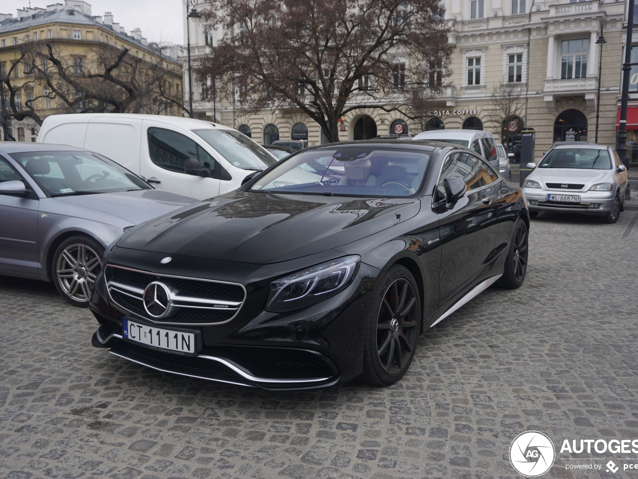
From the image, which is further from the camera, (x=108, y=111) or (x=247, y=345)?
(x=108, y=111)

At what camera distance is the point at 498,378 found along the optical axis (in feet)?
12.6

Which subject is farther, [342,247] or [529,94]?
[529,94]

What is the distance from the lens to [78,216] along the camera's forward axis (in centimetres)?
542

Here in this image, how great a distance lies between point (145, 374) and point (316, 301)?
1.48 metres

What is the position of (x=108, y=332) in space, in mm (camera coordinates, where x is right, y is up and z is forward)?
(-1304, -579, 3660)

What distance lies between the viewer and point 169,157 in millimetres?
8418

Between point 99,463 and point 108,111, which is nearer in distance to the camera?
point 99,463

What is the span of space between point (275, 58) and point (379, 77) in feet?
13.6

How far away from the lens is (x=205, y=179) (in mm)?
8104

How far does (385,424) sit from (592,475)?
1024 millimetres

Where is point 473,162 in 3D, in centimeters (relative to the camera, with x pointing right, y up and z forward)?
(143, 72, 546)

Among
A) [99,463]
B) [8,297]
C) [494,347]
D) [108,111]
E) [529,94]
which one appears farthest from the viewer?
[529,94]

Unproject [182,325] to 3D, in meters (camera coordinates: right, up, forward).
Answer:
(-0.74, -0.47, 3.21)

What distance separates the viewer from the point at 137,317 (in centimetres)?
341

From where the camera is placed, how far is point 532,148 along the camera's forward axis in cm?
2667

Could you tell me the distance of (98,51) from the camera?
136 feet

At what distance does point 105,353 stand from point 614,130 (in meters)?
41.2

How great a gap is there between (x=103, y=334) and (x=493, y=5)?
44221mm

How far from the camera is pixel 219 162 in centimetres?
817

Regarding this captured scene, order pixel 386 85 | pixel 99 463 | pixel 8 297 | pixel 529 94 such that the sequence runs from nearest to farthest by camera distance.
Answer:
pixel 99 463
pixel 8 297
pixel 386 85
pixel 529 94

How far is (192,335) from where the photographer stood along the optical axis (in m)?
3.18

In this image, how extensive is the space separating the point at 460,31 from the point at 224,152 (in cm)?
3949
